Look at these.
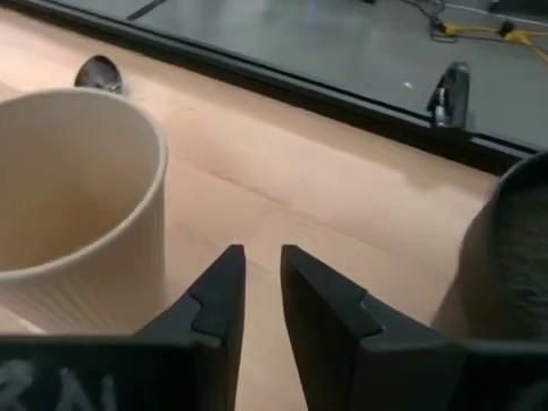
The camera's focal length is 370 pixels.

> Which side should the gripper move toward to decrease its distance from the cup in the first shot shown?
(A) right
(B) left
B
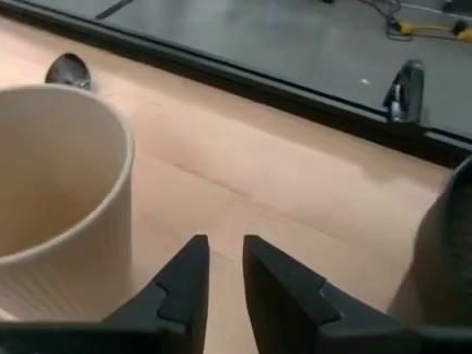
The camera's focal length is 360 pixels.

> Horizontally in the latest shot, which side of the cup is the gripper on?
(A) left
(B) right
B
